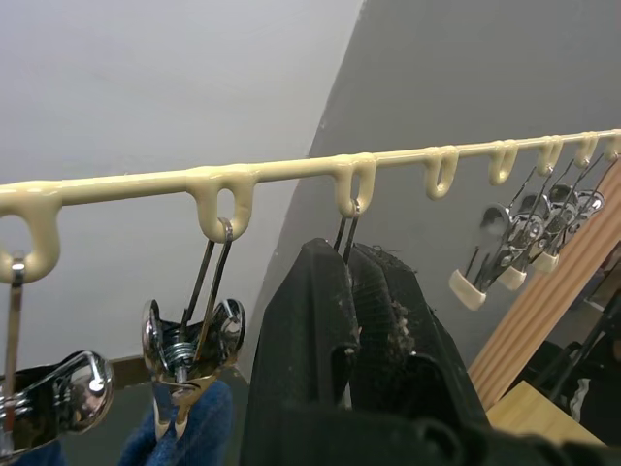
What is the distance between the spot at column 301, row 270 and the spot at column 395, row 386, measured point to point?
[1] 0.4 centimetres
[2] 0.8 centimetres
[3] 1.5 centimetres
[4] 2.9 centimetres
4

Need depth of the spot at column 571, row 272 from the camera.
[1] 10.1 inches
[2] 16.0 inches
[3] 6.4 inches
2

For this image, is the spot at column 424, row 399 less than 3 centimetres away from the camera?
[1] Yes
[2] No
2

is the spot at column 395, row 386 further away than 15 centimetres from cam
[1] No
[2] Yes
1

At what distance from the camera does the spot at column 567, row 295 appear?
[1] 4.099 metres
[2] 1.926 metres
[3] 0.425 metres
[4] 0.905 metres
3

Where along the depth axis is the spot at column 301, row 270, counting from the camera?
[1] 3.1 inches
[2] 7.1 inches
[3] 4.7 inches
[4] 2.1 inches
1

